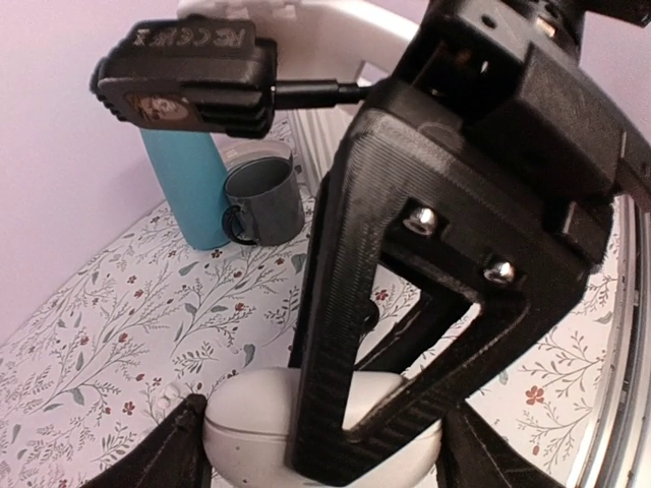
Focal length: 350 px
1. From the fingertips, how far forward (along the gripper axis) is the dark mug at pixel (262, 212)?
~12.5 inches
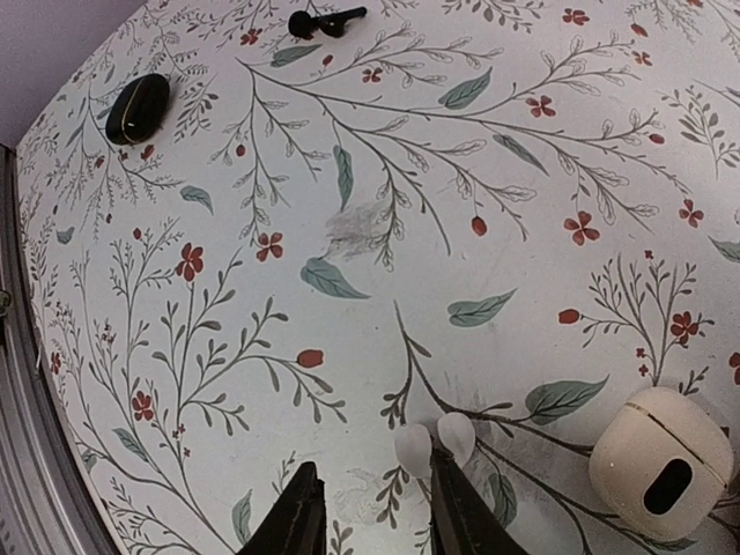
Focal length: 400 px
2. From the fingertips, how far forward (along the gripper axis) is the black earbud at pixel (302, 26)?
~7.3 inches
